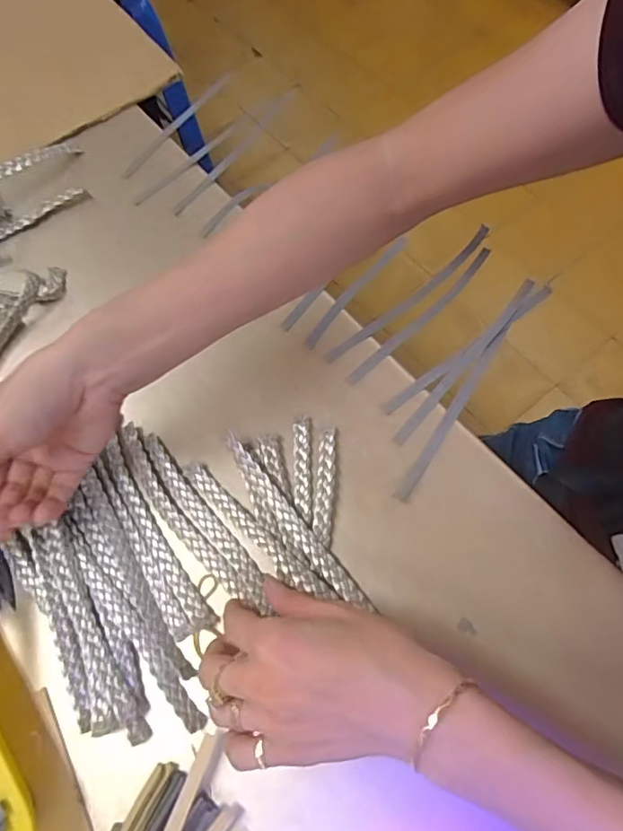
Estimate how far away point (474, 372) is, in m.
0.389
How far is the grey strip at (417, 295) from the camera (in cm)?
41.8
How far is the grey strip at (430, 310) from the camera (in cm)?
42.2
